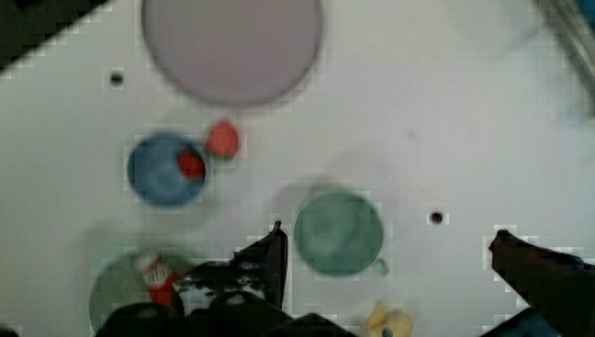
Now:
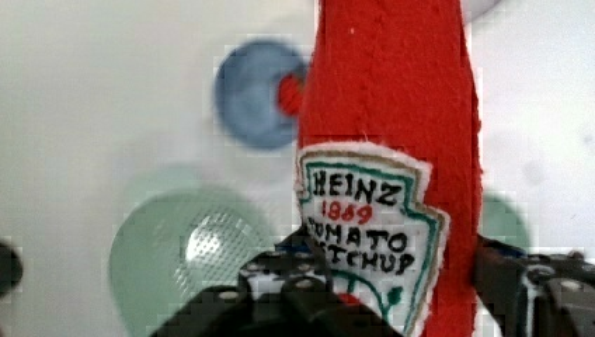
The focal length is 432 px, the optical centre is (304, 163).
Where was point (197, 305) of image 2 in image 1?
on the gripper
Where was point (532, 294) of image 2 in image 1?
on the gripper
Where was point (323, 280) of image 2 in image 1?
on the gripper
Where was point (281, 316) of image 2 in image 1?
on the gripper
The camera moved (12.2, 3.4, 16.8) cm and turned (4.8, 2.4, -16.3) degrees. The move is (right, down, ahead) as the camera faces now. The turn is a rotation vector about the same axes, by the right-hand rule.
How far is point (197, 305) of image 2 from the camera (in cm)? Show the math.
In image 1: it moves with the camera, so can't triangulate
Depth by eye ≈ 10.0 cm
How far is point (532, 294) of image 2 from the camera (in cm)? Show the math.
In image 1: it moves with the camera, so can't triangulate
Depth by eye ≈ 11.6 cm
